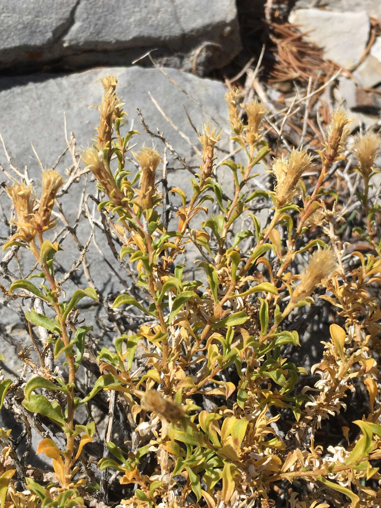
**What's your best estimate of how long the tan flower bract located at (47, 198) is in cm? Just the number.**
1.6

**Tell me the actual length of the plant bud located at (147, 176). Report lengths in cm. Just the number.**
1.6

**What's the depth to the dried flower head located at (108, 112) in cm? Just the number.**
20.1

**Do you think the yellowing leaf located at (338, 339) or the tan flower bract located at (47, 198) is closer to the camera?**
tan flower bract

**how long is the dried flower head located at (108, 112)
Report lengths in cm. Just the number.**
2.2

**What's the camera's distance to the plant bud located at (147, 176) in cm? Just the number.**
17.8

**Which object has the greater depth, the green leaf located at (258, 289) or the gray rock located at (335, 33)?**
gray rock

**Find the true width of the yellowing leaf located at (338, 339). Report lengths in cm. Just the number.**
0.4

